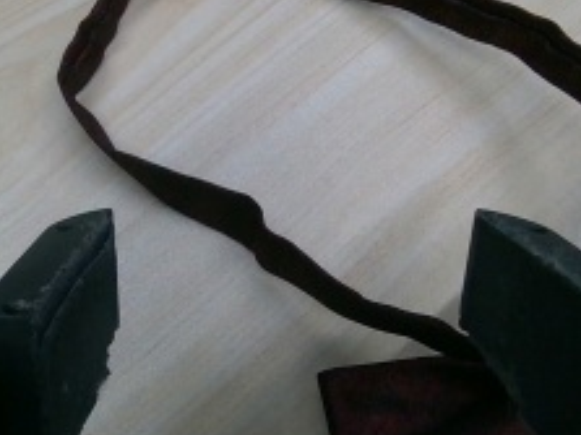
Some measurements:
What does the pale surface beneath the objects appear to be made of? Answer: Wood or wood-effect laminate
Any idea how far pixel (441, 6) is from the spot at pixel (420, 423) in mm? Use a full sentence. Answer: As the crow flies, pixel (441, 6) to the spot at pixel (420, 423) is 118 mm.
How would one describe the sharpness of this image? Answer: Somewhat soft and low in detail
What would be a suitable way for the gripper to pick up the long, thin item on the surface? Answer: Pinch it across its narrow width
